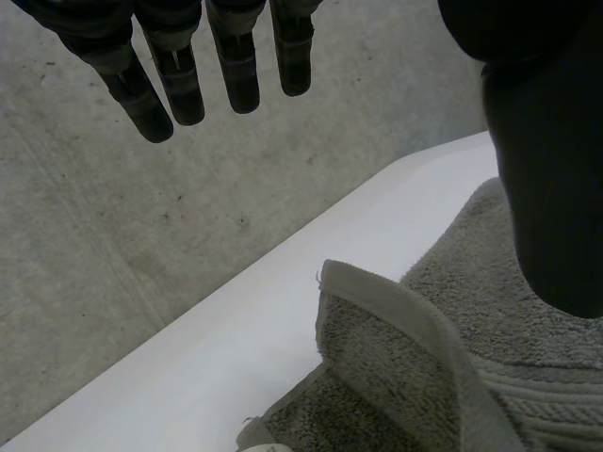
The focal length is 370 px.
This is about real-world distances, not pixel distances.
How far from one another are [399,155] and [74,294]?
745mm

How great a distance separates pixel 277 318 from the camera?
0.394m

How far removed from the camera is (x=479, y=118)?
1.120 m

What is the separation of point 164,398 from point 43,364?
10.77 inches

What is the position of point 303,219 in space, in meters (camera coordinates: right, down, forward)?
(0.003, -0.019, 0.754)

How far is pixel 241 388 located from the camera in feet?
0.994

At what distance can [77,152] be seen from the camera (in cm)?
54.8

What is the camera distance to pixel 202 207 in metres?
0.644

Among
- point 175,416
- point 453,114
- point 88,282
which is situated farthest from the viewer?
point 453,114

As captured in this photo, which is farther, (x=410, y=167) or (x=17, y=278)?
(x=410, y=167)

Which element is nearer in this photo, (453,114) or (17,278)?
(17,278)

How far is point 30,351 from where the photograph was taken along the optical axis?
1.646 ft

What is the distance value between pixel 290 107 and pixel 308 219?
233 millimetres

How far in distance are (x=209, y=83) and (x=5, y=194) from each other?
36.2cm

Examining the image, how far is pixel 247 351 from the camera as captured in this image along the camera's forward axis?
360 mm

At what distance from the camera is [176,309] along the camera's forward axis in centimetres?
60.9

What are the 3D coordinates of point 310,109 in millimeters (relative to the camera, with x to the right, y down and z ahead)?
(17, -254, 784)
